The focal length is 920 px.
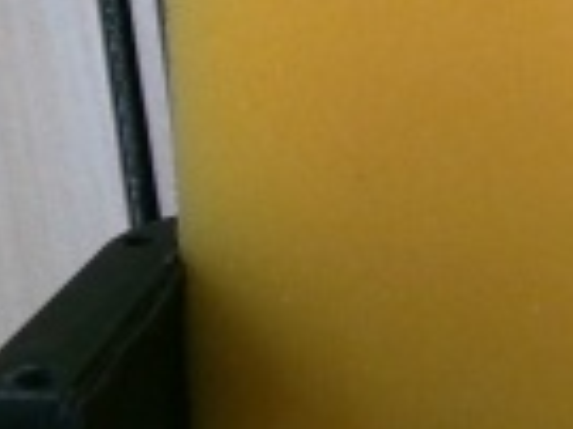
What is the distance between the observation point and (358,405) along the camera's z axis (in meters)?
0.072

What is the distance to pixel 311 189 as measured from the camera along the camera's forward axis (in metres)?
0.071

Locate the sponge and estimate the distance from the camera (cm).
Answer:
[553, 180], 6.6 cm

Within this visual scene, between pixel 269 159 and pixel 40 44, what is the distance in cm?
11.9

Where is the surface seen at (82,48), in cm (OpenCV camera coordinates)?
(-3.6, -3.0, 17.7)

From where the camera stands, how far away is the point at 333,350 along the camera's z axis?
7.2 cm

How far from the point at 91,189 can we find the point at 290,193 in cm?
11.2

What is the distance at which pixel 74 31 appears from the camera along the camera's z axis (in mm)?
178

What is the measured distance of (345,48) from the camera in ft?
0.231

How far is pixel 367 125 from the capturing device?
7.0 centimetres

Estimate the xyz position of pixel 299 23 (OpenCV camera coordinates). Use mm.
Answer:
(1, -15, 72)

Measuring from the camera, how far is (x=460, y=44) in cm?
6.8

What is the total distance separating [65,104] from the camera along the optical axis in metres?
0.179
